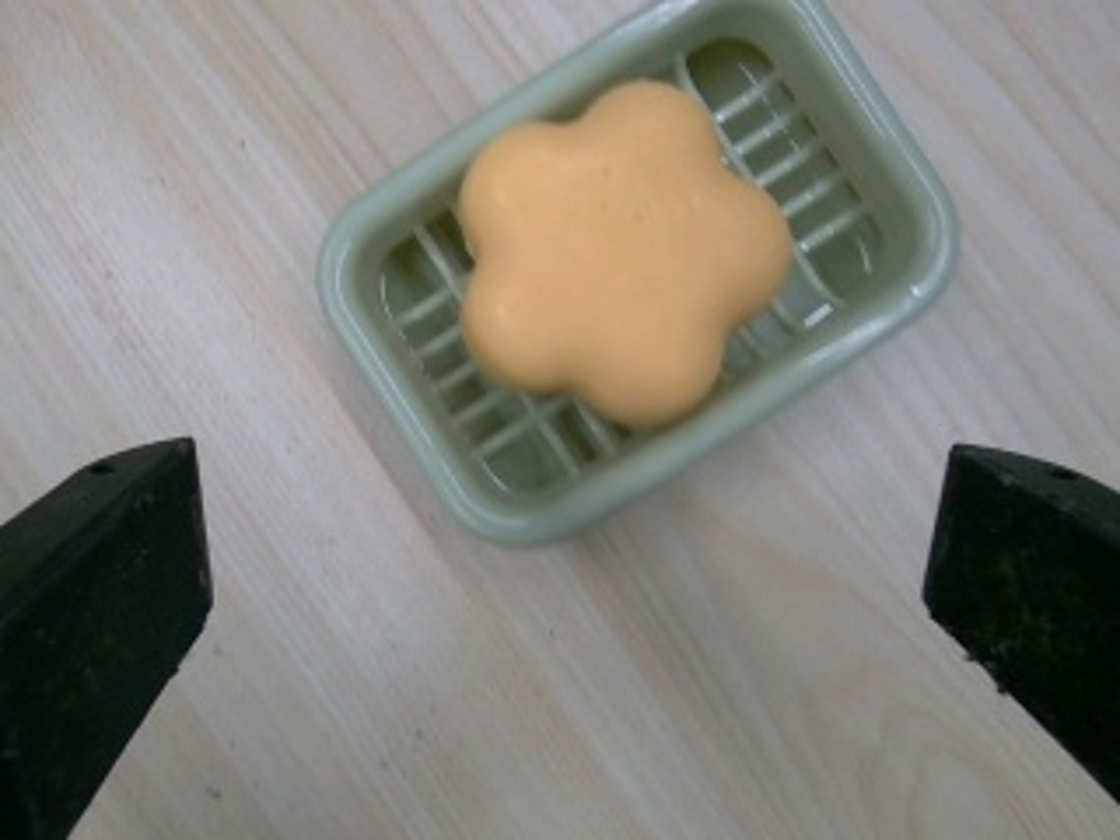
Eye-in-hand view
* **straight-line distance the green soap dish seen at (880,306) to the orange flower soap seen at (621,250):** 5.9cm.
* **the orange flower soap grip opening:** 5.8cm.
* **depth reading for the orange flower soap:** 13.6cm.
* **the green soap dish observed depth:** 15.4cm.
